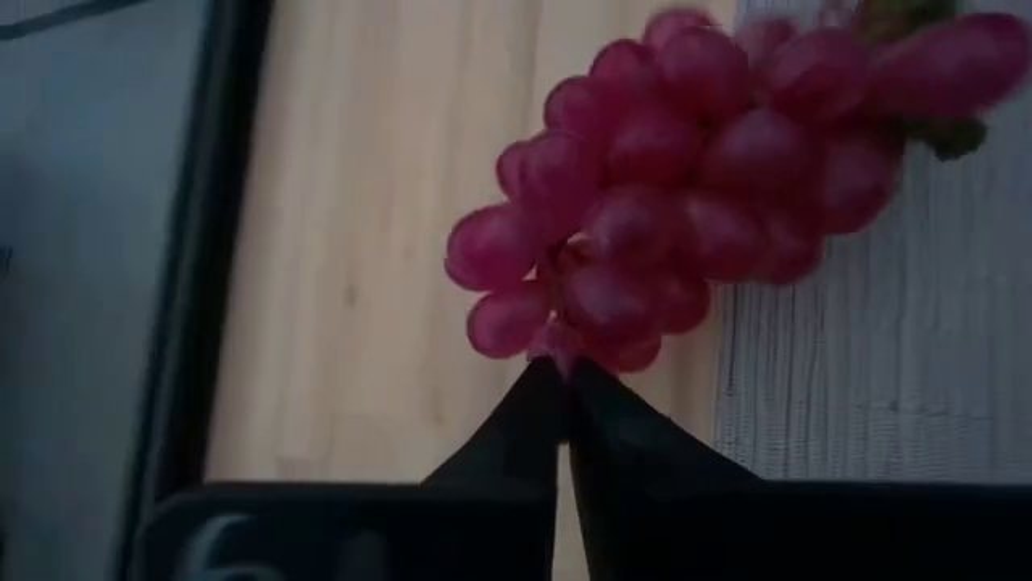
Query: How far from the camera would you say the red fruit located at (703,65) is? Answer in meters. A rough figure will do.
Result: 0.11 meters
